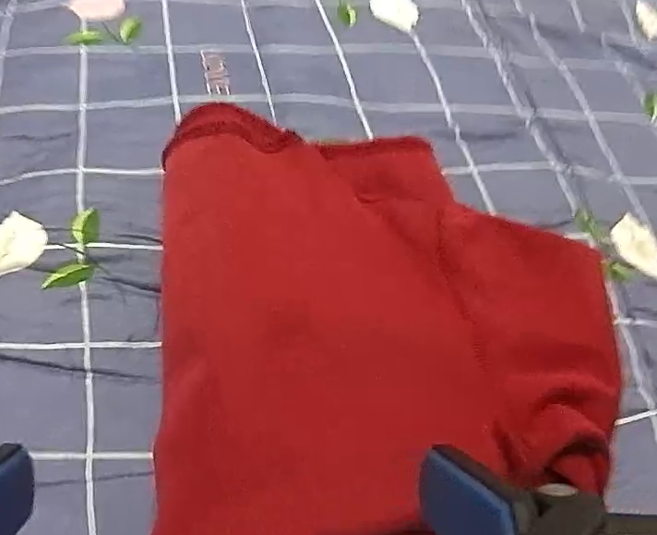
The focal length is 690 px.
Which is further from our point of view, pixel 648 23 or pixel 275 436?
pixel 648 23

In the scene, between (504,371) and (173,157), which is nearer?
(504,371)

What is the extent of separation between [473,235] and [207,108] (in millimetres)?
178

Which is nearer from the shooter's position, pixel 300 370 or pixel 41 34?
pixel 300 370

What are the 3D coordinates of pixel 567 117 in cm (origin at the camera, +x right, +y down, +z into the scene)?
(20.5, -12.5, 54.6)

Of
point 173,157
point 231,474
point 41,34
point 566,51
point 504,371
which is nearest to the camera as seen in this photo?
point 231,474

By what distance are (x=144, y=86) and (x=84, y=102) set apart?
0.157ft

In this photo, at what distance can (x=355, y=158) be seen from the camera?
45.2cm

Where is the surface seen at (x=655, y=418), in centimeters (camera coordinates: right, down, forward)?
(21.7, 9.5, 40.6)

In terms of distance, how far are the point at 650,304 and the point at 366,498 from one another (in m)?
0.283

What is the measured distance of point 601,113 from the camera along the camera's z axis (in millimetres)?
555

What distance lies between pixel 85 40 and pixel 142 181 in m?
0.168

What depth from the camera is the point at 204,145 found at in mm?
384

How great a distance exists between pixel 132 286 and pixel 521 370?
23.0cm

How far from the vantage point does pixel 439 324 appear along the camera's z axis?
0.358m

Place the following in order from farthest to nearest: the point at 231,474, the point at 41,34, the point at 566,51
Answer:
the point at 566,51, the point at 41,34, the point at 231,474

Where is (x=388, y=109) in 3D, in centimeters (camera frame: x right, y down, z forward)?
(4.8, -12.1, 51.8)

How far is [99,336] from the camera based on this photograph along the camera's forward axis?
0.380 meters

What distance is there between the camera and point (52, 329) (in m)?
0.377

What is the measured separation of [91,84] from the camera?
49.3 cm

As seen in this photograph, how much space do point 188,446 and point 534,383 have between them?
0.180 meters

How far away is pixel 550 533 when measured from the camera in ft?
0.286

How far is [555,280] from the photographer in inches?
15.17
